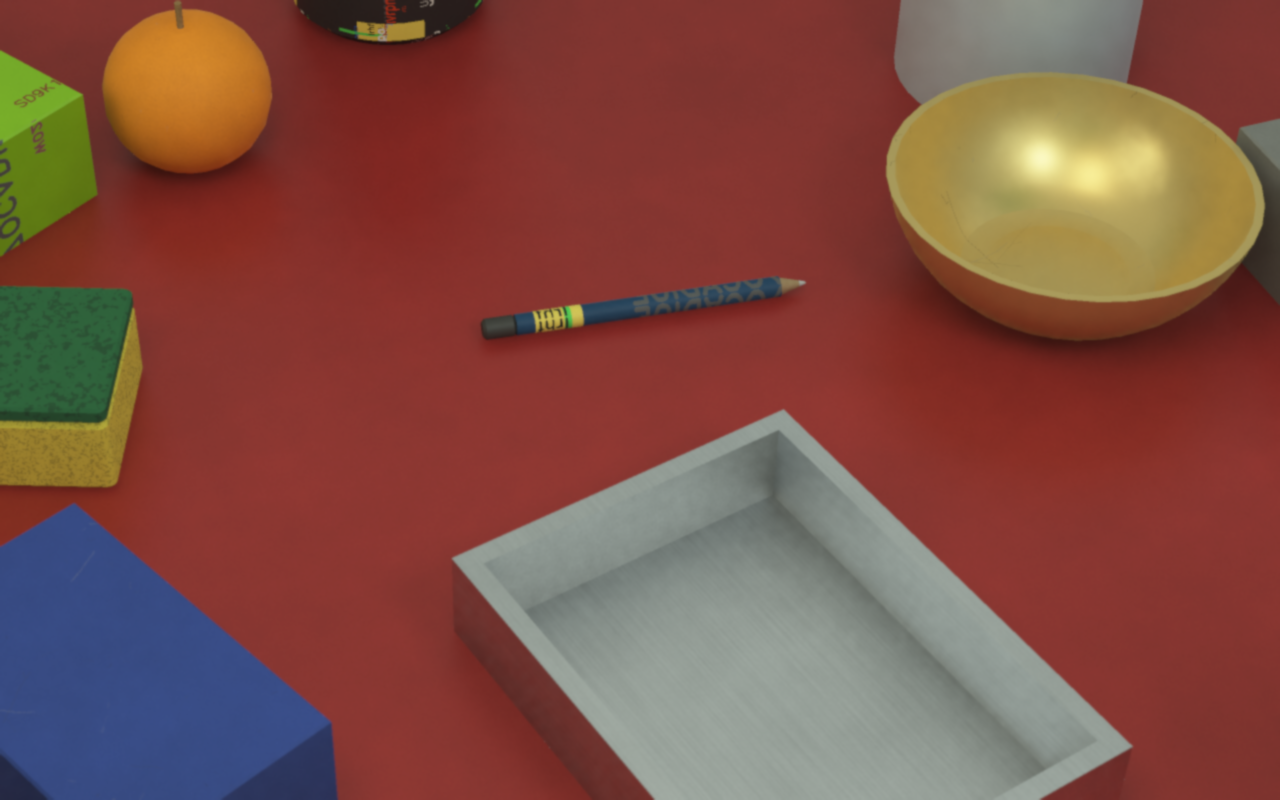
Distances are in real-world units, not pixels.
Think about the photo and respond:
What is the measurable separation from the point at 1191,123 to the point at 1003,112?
0.07 meters

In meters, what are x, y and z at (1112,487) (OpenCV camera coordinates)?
(0.153, 0.028, 0.799)

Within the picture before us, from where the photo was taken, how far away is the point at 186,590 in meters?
0.75

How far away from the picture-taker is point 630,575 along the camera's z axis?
76.0 centimetres

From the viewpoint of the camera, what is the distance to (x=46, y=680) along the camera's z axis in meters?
0.66

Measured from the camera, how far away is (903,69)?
959 mm

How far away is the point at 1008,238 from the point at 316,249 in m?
0.25

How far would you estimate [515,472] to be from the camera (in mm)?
796

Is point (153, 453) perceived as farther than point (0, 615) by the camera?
Yes

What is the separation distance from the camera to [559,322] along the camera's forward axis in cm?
84.4

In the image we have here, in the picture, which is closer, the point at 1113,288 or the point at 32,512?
the point at 32,512

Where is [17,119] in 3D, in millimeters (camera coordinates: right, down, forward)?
(-215, -97, 852)

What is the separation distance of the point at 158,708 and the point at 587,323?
0.25 metres

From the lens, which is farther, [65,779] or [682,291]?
[682,291]

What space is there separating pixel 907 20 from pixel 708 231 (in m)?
0.13

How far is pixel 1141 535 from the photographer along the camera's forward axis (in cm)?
78.4

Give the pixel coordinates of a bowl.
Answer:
[1072,202]

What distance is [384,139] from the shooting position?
926mm
